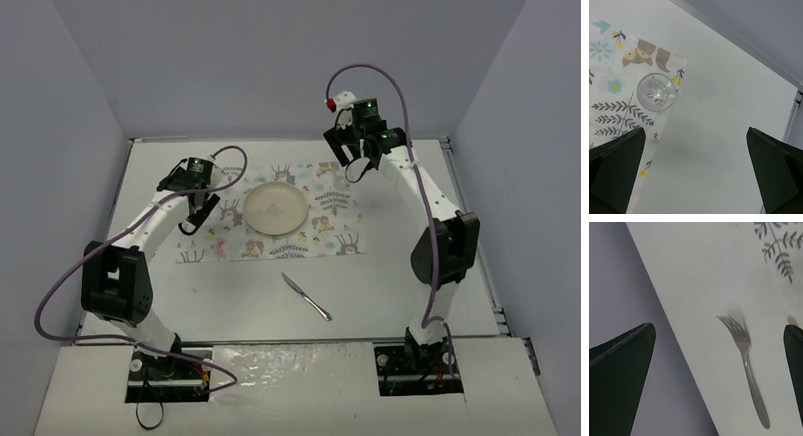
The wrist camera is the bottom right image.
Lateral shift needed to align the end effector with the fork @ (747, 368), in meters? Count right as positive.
0.031
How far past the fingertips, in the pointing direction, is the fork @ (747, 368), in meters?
0.058
